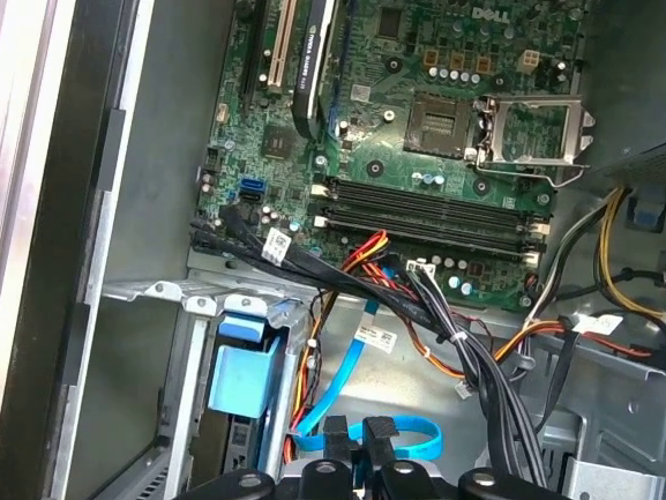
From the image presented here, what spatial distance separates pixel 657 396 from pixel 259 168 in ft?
0.864

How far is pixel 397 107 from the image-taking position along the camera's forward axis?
32.9 cm

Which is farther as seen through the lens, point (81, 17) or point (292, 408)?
point (292, 408)

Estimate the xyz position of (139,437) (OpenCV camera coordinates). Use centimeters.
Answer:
(-12.6, 12.1, 29.1)

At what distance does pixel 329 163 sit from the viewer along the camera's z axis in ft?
1.077

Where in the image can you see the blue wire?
(426,450)

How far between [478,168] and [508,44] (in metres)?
0.092

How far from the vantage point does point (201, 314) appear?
7.28 inches

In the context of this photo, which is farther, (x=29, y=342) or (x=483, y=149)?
(x=483, y=149)

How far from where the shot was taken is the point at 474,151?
32.4 cm

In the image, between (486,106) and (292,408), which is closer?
(292,408)

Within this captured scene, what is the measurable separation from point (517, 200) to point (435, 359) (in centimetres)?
12.5

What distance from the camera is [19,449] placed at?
0.169m

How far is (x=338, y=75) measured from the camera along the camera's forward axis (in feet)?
1.033

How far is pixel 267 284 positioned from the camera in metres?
0.339

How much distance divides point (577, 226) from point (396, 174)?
128mm

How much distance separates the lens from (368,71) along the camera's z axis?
331 mm

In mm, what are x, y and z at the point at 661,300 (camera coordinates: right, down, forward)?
(233, 36, 323)
